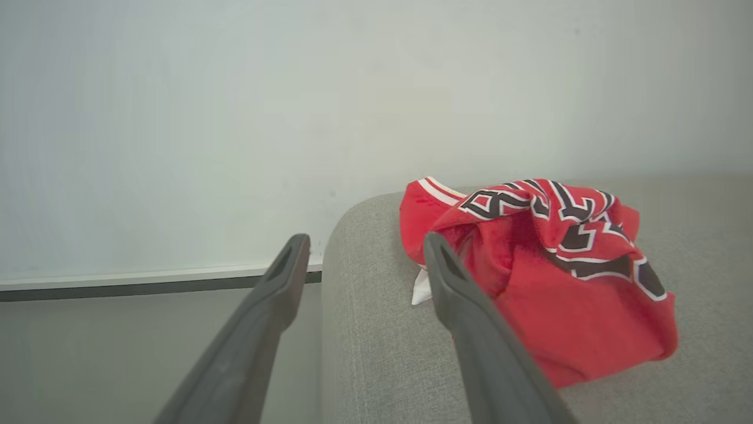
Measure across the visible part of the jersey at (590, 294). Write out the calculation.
Physical size ≈ 15.4 cm
Opposite edges: (475, 192), (663, 359)
Size in pixels = √((663 − 475)² + (359 − 192)²) = 251 px
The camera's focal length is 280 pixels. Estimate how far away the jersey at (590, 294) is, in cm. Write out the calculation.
Distance = focal length × physical size / size in pixels = 280 × 15.4 / 251 = 17.2 cm
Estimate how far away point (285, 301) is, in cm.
8.3
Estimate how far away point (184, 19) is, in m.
0.37
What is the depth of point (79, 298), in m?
0.64
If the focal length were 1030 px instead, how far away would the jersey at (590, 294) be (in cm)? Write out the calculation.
Distance = focal length × physical size / size in pixels = 1030 × 15.4 / 251 = 63.2 cm
